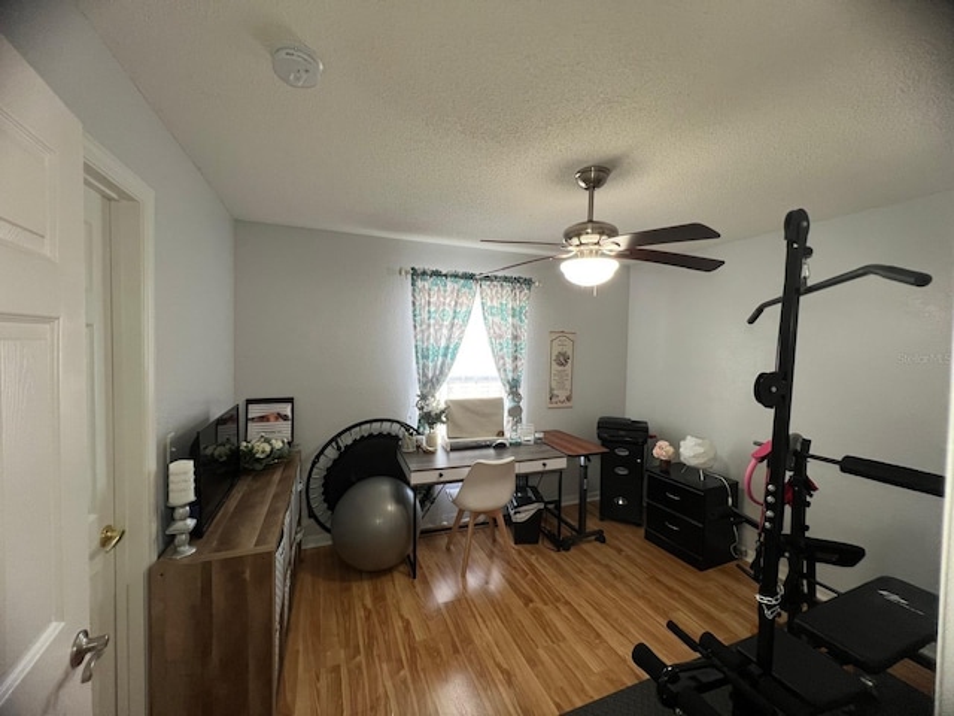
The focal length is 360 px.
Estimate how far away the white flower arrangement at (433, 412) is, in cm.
305.1
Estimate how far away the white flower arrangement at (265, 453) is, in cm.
233.5
